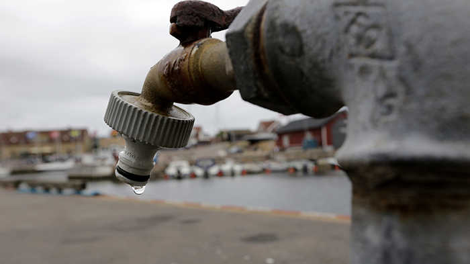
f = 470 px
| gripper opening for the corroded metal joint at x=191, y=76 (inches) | 1.0 |
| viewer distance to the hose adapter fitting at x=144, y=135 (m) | 0.216 |
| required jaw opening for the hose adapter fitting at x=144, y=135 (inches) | 1.6 |
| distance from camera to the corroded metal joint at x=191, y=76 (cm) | 19.7 |
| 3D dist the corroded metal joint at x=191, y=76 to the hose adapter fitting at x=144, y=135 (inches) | 1.5 |
